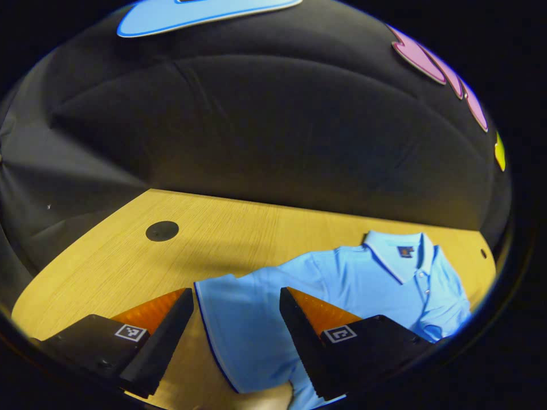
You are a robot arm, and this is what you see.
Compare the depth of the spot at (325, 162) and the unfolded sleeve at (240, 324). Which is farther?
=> spot at (325, 162)
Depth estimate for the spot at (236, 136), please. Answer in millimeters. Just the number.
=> 218
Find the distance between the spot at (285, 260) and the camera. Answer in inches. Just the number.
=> 8.9
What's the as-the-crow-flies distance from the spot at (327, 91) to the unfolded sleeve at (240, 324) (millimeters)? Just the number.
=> 281
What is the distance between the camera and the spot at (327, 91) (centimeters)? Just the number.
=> 16.3
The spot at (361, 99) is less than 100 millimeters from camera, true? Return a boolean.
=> False
